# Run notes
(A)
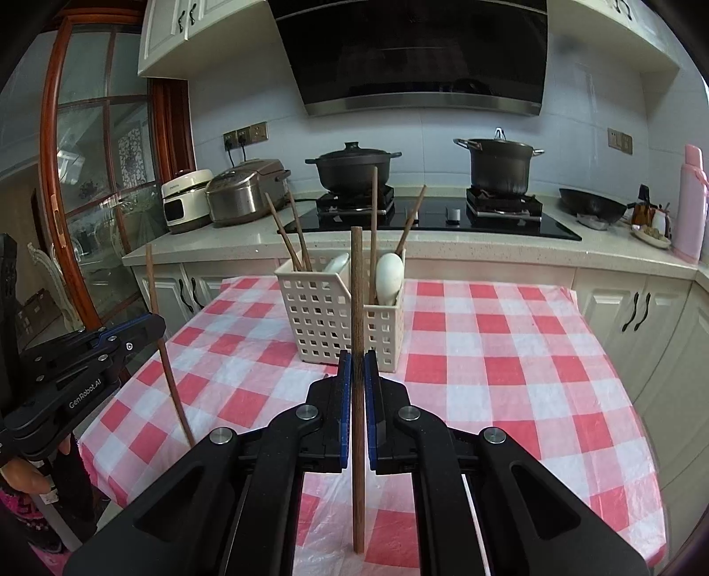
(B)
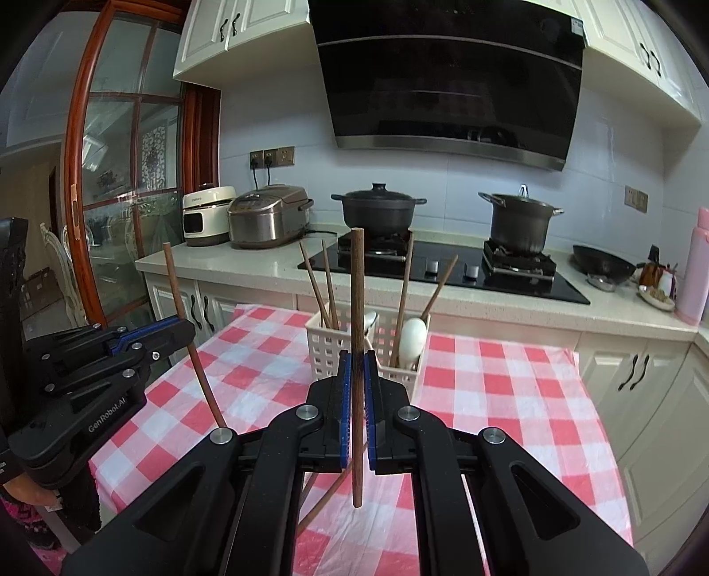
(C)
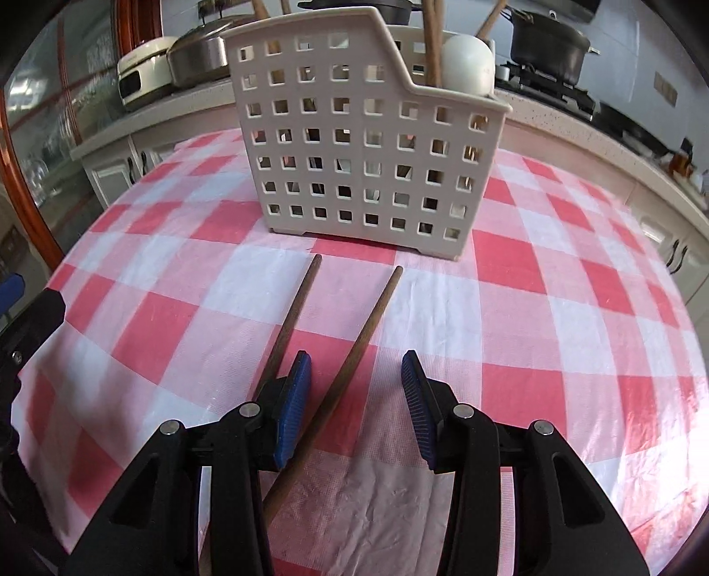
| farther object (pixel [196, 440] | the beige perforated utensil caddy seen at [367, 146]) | The beige perforated utensil caddy seen at [367, 146] |
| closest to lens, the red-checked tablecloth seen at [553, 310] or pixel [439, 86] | Pixel [439, 86] |
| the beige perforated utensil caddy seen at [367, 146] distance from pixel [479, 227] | 12.3 cm |
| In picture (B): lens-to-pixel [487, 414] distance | 36.5 cm |
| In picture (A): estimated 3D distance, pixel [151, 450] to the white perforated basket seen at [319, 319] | 30.1 cm |
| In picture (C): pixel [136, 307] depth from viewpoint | 15.1 cm |
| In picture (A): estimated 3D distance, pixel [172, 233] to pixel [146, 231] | 45.2 cm |
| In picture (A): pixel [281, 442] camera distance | 6.4 cm |
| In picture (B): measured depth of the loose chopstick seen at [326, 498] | 24.7 cm |
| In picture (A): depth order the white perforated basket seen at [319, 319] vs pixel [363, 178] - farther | Pixel [363, 178] |
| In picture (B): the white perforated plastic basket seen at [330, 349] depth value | 34.4 cm |
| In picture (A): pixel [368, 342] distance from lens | 33.9 cm |
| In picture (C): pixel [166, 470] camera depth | 4.7 cm |
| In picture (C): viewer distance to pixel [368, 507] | 8.8 cm |
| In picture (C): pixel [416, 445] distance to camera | 10.5 cm |
